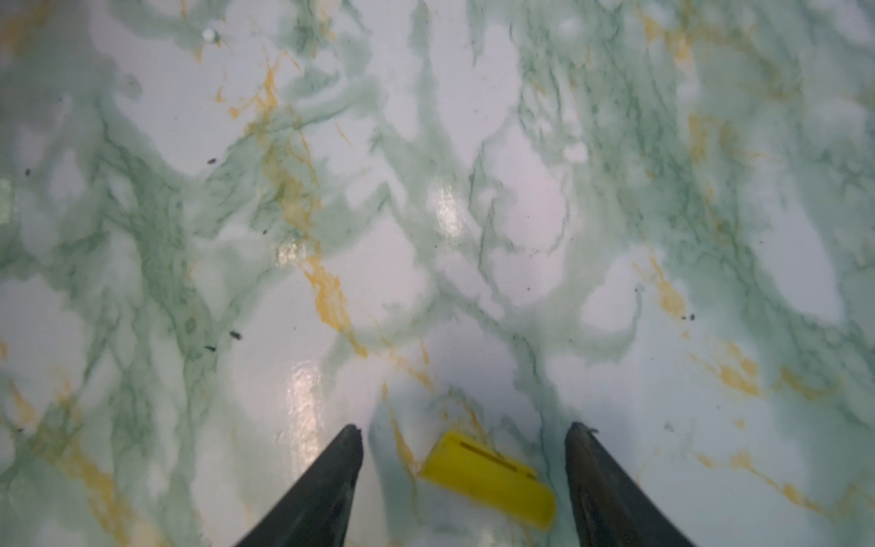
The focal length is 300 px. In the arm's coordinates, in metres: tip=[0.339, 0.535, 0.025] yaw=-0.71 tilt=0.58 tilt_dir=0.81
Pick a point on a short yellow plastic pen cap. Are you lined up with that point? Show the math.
Short yellow plastic pen cap: pixel (488, 477)
Where the gripper would land: (456, 437)
Gap right in the picture ≈ 0.011 m
Gap up in the picture ≈ -0.011 m
Picture right, in the arm's axes = (cos(yaw), sin(yaw)) = (cos(-0.71), sin(-0.71)) = (0.758, -0.652)
Picture up, in the arm's axes = (-sin(yaw), cos(yaw)) = (0.652, 0.758)
Move = gap right · picture right + gap up · picture up = 0.011 · (0.758, -0.652) + (-0.011) · (0.652, 0.758) = (0.001, -0.016) m
New position = tip + move = (0.339, 0.535) + (0.001, -0.016) = (0.340, 0.519) m
Distance to move = √(0.001² + (-0.016)²) = 0.016 m
Lined up (within 0.02 m)? 0.016 < 0.02, so yes
